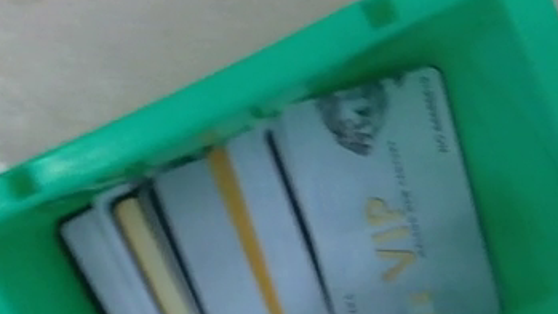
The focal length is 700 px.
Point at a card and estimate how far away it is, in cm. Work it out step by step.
Pixel: (368, 149)
Edges: (310, 242), (470, 196)
Size in the image = √((470 - 310)² + (242 - 196)²) = 166 px
Real size ≈ 5.4 cm
Depth = focal length × real size / size in the image = 700 × 5.4 / 166 = 22.8 cm
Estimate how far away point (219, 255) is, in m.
0.22
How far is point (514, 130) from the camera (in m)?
0.20
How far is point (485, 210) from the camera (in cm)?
22.8
